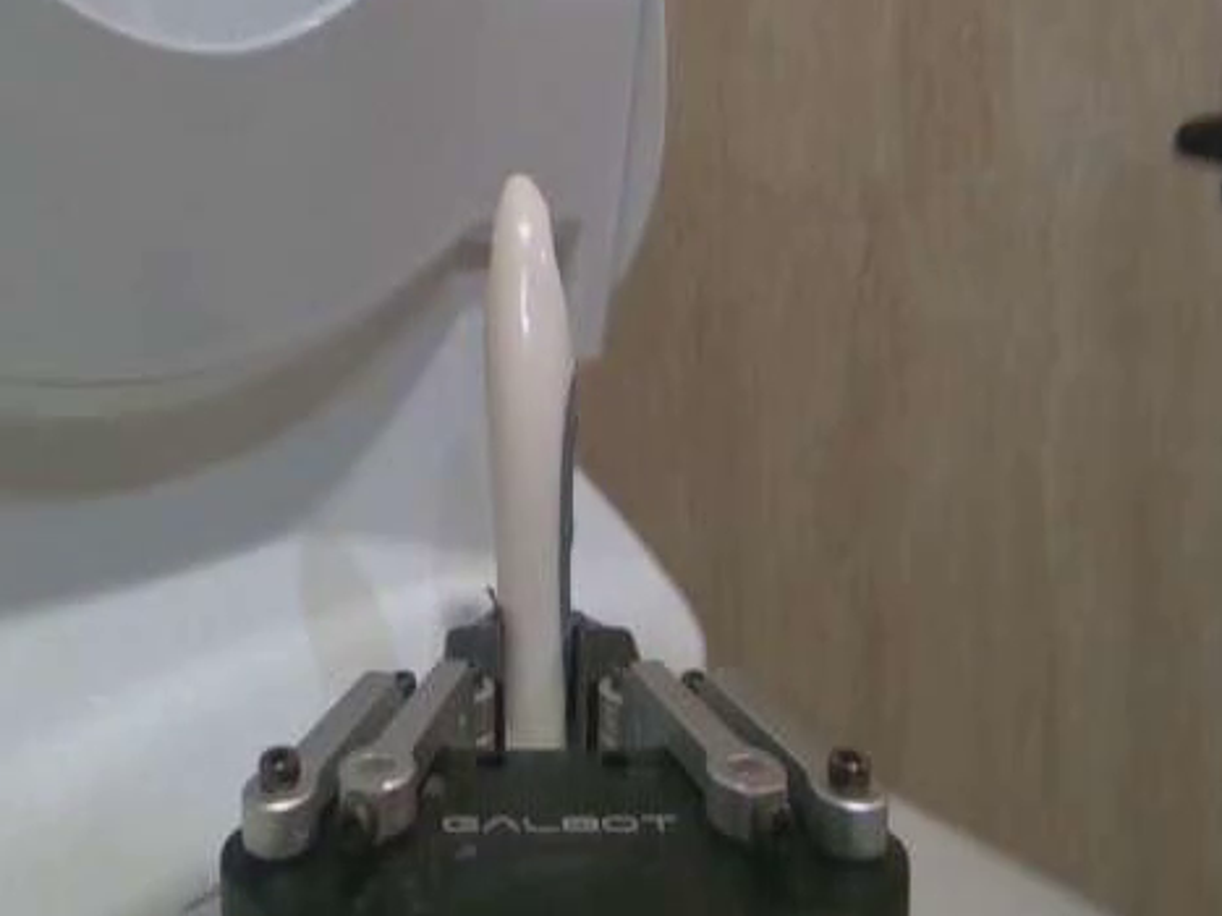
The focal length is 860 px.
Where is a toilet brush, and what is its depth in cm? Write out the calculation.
Pixel: (529, 454)
Endpoints: (489, 464), (570, 461)
Apparent span = sqrt((570 - 489)**2 + (464 - 461)**2) = 81 px
True span ~ 1.9 cm
Distance = focal length * true span / apparent span = 860 * 1.9 / 81 = 20.2 cm
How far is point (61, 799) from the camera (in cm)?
20.8
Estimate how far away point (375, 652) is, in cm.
27.8
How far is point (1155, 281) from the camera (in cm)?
45.2
